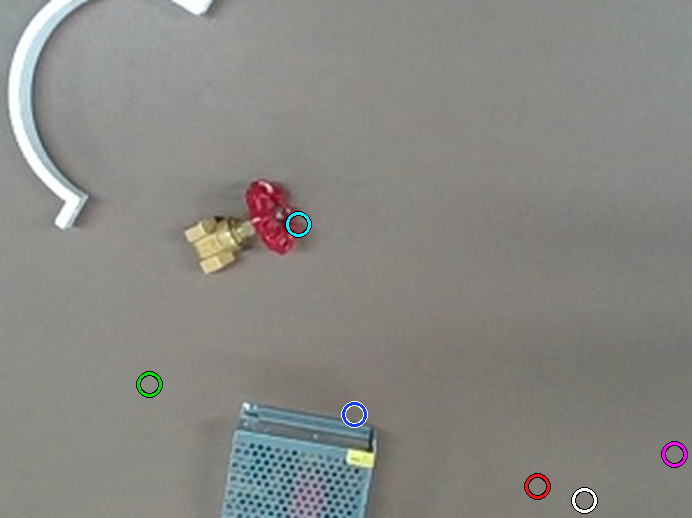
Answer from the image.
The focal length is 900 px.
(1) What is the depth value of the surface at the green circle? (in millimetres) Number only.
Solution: 657
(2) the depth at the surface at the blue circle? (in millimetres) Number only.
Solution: 661
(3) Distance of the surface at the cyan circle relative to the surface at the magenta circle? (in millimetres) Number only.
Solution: 322
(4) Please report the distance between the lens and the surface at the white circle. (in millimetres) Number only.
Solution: 673
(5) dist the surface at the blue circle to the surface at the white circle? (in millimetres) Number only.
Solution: 183
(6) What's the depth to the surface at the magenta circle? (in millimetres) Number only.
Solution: 666
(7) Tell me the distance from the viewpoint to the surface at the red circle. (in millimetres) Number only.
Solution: 671
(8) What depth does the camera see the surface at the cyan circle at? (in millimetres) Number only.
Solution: 635
